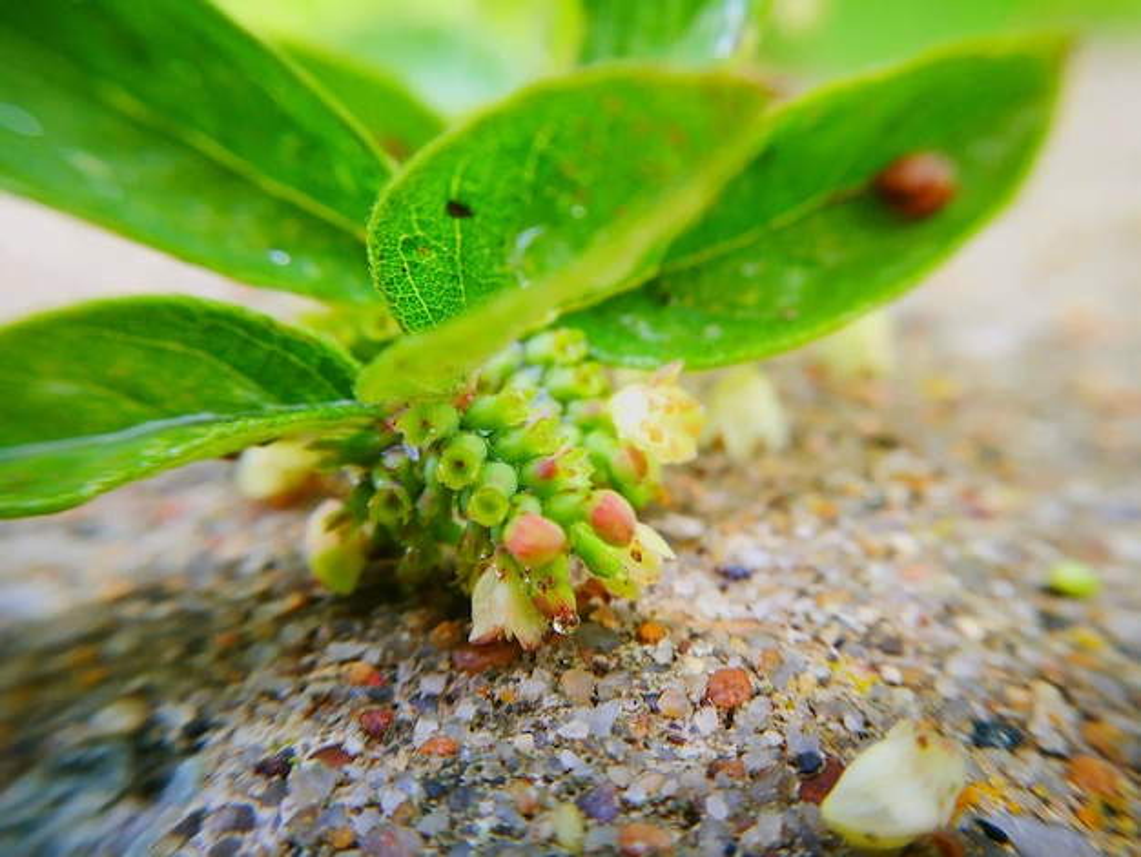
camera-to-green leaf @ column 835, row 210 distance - 0.065 metres
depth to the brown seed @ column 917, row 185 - 0.064 metres
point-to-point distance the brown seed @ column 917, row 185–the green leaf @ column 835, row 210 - 0.004 metres
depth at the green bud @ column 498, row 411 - 0.054 metres
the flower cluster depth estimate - 0.053 metres
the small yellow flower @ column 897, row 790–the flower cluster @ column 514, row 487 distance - 0.020 metres
